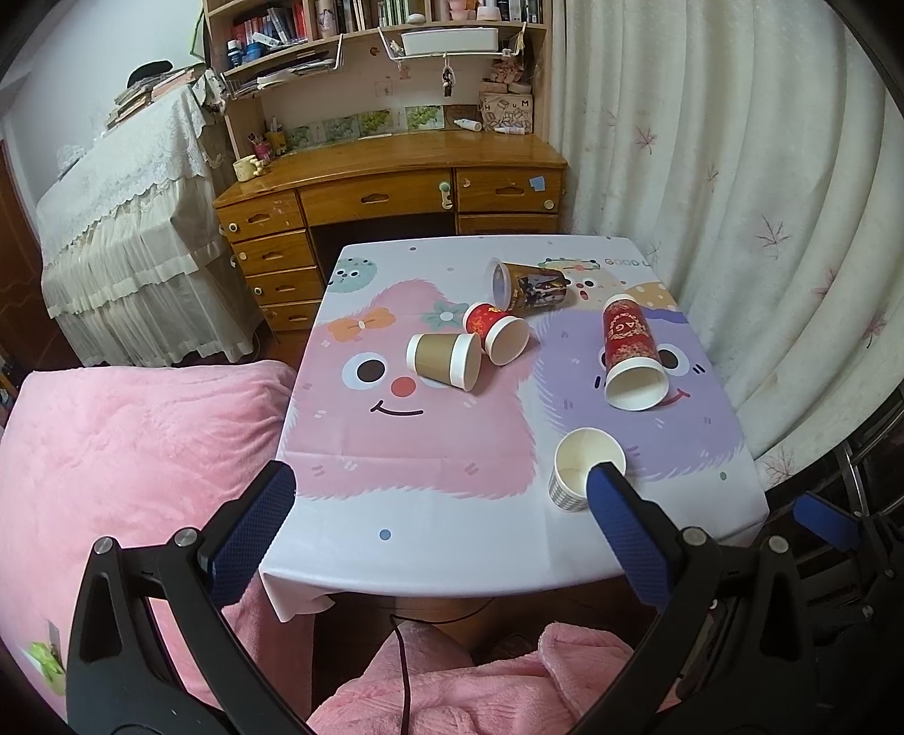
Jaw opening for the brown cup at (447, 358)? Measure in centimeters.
About 7.1 centimeters.
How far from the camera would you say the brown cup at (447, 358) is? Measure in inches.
Looks like 19.3 inches.
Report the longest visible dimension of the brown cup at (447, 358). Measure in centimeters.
It's 11.0 centimeters long.
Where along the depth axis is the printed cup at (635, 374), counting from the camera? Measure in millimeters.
Around 456 millimeters.
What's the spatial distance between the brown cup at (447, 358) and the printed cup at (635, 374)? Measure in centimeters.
Close to 28.1 centimeters.
